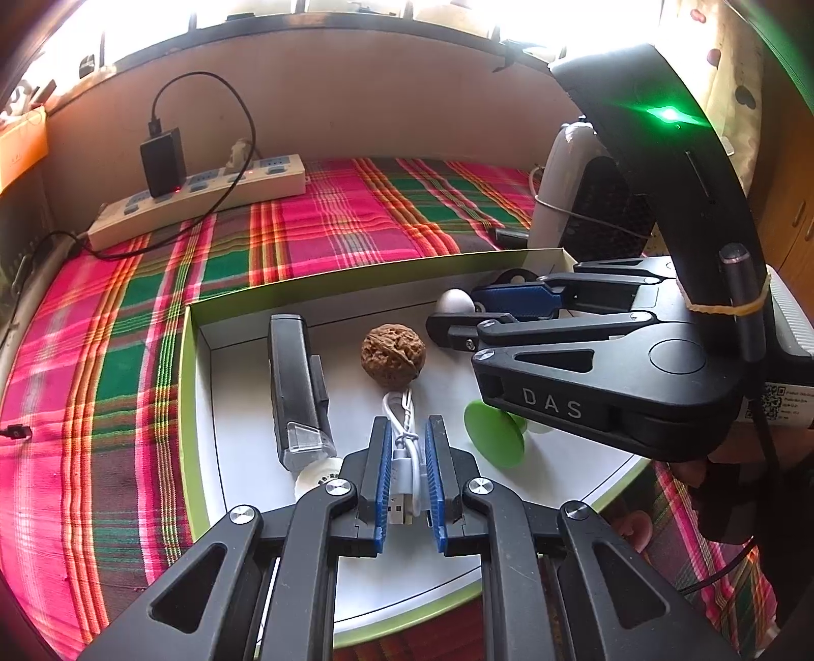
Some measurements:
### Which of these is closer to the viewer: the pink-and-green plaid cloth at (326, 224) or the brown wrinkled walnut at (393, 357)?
the brown wrinkled walnut

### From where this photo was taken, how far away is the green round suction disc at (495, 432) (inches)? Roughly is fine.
It's about 5 in away.

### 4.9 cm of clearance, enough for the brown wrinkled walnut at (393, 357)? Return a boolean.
True

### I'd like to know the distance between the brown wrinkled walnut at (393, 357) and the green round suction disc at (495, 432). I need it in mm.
About 54 mm, straight-line.

